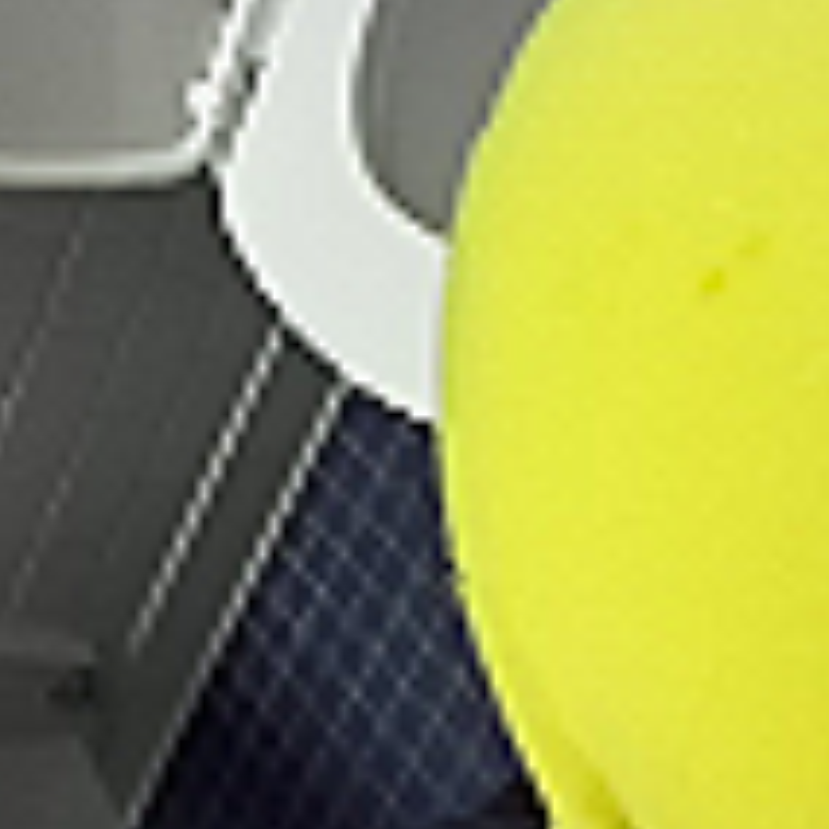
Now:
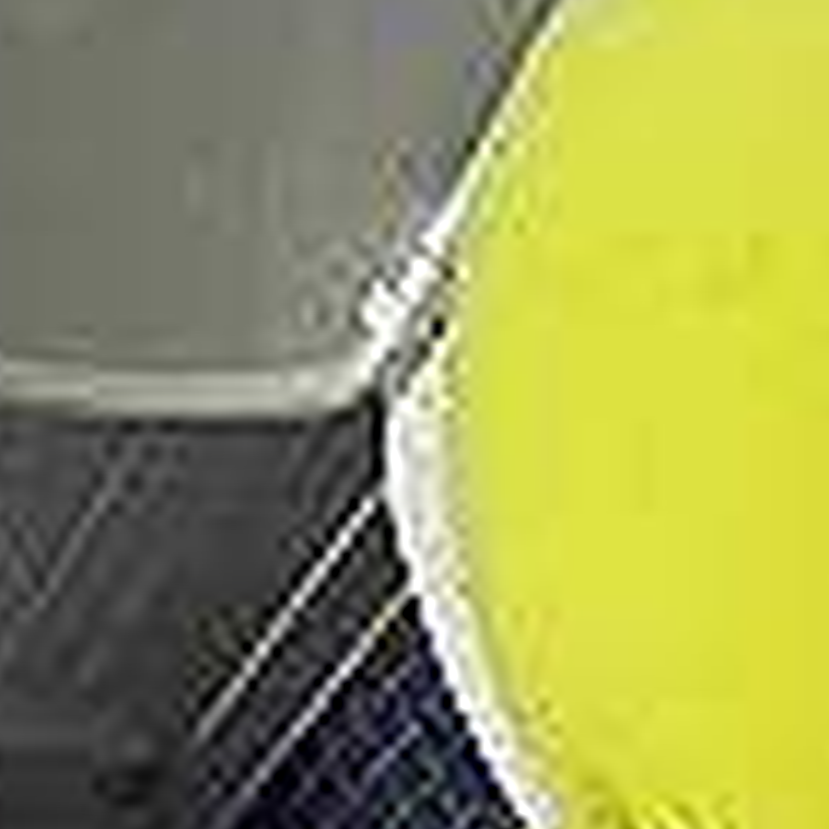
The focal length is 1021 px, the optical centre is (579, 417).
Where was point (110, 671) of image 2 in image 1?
[45, 579]
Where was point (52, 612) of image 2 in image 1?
out of view
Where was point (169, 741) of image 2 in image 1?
[108, 650]
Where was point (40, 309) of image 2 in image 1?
out of view
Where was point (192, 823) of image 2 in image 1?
[145, 732]
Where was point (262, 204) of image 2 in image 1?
[100, 25]
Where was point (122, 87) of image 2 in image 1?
out of view
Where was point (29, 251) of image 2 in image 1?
out of view
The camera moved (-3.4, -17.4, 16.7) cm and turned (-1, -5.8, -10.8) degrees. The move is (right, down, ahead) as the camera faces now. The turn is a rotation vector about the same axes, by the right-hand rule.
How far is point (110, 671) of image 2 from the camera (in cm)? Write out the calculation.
Match in image 1: (45, 579)
Lens distortion: small
With the camera's turn undone = (45, 579) rotated by (1, 5.8, 10.8) degrees = (153, 465)
Parallax in y = 465 − 671 = -206 px
Pixels from centre = 465 − 417 = 48 px
Depth = (focal length × move down − pixels from centre × move ahead) ÷ parallax = (1021 × (-17.4) − 48 × 16.7) ÷ (-206) = (-17765.4 − 801.6) ÷ (-206) = -18567 ÷ (-206) = 90.1 cm
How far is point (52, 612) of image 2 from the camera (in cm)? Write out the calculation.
Match in image 1: out of view, so can't triangulate
Estimated depth ≈ 82.8 cm
